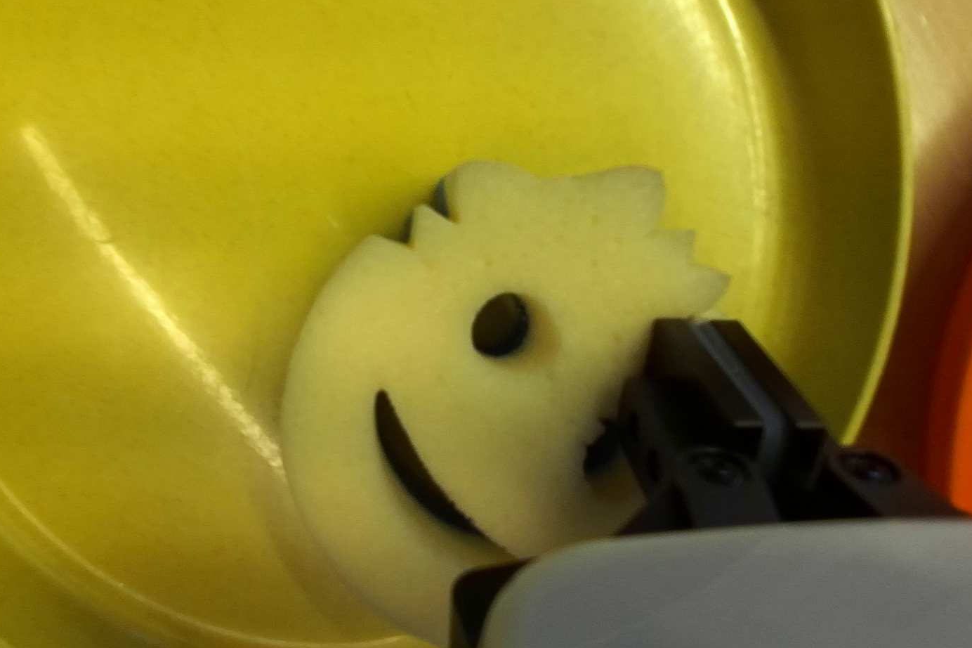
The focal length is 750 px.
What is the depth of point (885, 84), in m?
0.16
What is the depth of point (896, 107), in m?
0.16
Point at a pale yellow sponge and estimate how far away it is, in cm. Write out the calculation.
Location: (565, 381)
Edges: (330, 555), (663, 201)
Span in the image = sqrt((663 - 330)^2 + (555 - 201)^2) = 486 px
Actual span: about 10.1 cm
Depth = focal length * actual span / span in the image = 750 * 10.1 / 486 = 15.6 cm
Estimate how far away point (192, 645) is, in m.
0.20
